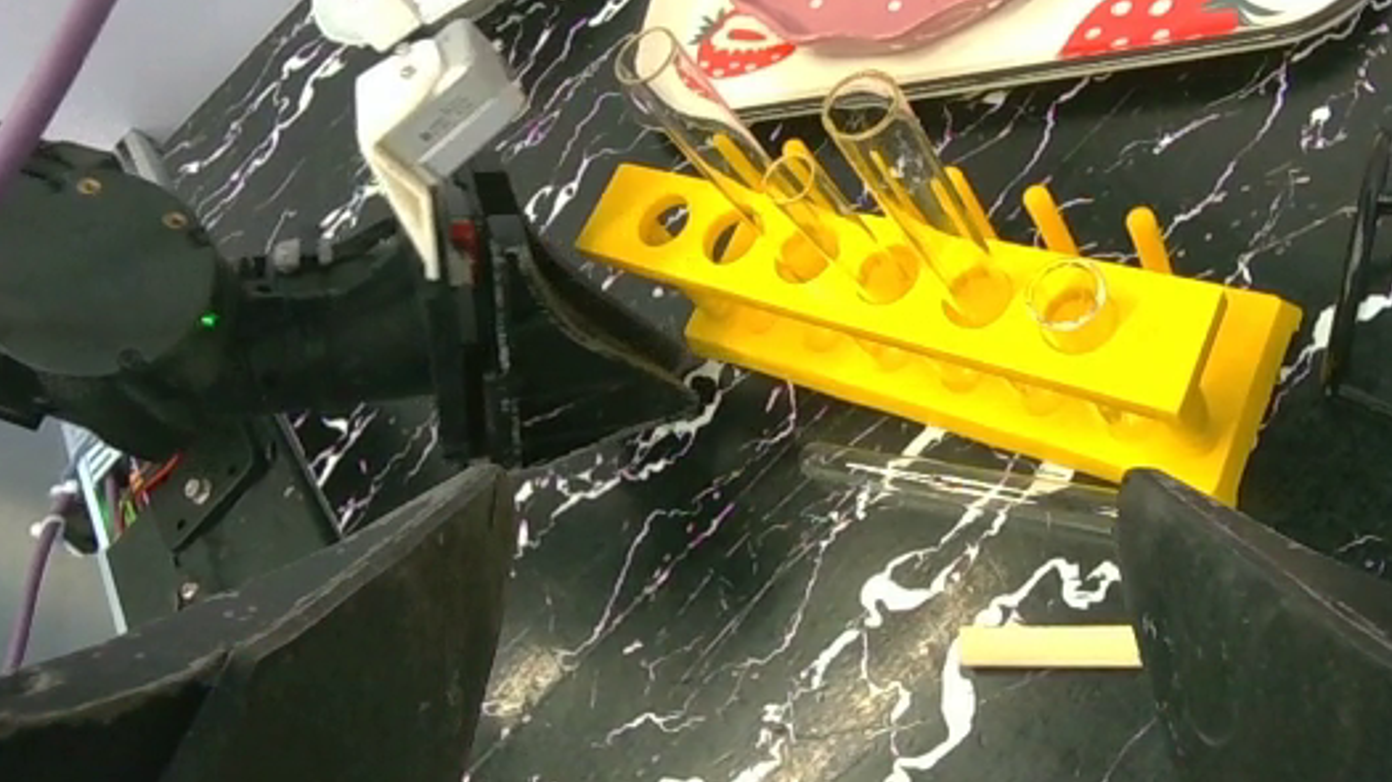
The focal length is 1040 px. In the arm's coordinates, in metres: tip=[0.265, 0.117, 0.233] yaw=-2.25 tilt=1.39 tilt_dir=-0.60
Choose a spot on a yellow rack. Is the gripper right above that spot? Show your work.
Yellow rack: pixel (1133, 369)
Going straight down, the gripper lands at: (1099, 723)
Error right in the picture ≈ 0.036 m
Error up in the picture ≈ 0.075 m
Picture right, in the arm's axes = (cos(yaw), sin(yaw)) = (cos(-2.25), sin(-2.25)) = (-0.628, -0.778)
Picture up, in the arm's axes = (-sin(yaw), cos(yaw)) = (0.778, -0.628)
Move = error right × picture right + error up × picture up = 0.036 × (-0.628, -0.778) + 0.075 × (0.778, -0.628) = (0.036, -0.075) m
New position = tip + move = (0.265, 0.117) + (0.036, -0.075) = (0.301, 0.042) m
Length of the move = √(0.036² + (-0.075)²) = 0.083 m
Lined up (within 0.02 m)? 0.083 ≥ 0.02, so no
